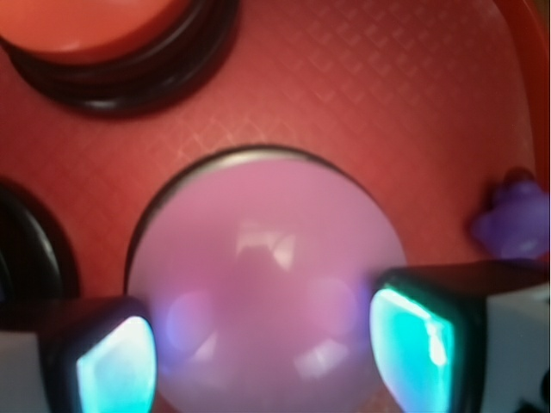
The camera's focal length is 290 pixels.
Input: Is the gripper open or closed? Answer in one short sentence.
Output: The gripper is open.
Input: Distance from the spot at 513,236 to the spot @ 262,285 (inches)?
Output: Approximately 3.5 in.
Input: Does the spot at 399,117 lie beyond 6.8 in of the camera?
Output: No.
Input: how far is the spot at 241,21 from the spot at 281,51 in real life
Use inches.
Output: Approximately 0.7 in.
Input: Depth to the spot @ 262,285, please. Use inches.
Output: Approximately 2.9 in.
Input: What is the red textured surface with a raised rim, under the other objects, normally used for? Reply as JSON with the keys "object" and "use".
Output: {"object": "red tray", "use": "holding or carrying items"}
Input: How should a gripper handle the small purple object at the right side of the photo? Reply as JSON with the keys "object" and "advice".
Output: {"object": "small purple object", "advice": "Move over to it, line up the fingers on either side of it, and close them gently so that it doesn't slip away."}
